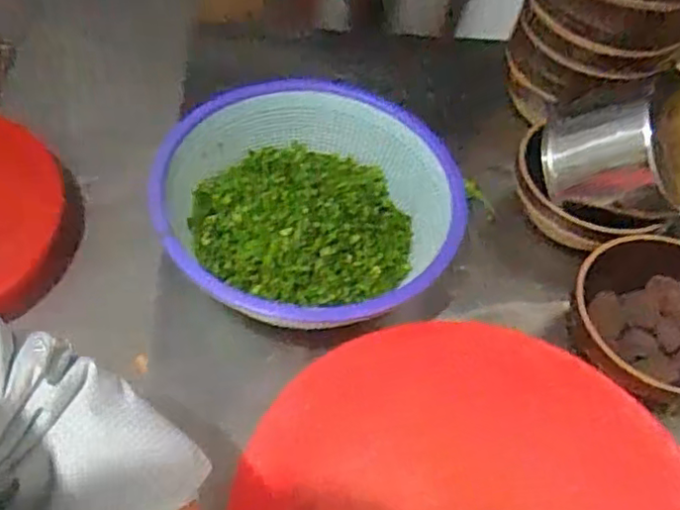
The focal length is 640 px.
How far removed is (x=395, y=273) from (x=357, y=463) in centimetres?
21.8

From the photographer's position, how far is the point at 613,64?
0.753 metres

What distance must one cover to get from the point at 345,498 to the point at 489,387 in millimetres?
166

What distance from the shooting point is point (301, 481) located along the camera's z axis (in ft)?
1.662

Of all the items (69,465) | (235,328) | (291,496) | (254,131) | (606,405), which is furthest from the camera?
(254,131)

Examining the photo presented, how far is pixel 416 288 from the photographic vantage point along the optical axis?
0.576 m

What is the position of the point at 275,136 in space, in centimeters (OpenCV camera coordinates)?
(-7.4, -12.9, 74.0)

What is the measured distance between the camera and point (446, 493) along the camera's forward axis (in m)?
0.512

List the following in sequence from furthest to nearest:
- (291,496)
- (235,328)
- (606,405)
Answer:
(235,328), (606,405), (291,496)

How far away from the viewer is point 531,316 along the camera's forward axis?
0.687 metres

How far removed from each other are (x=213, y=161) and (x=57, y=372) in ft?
1.319

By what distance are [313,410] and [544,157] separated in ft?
1.232

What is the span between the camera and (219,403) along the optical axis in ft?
1.952

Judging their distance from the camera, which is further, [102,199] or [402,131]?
[102,199]

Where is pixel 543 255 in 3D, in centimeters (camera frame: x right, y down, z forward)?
(23.1, 0.4, 75.0)

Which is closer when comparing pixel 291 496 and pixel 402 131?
pixel 291 496

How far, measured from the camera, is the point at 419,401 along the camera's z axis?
1.805 feet

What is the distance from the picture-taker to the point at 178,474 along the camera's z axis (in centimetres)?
34.4

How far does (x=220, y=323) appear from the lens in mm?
640

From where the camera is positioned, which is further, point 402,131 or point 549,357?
point 402,131

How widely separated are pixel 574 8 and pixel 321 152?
312 mm

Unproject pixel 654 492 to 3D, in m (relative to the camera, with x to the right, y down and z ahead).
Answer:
(0.266, 0.203, 0.532)

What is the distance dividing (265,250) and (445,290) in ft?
0.829
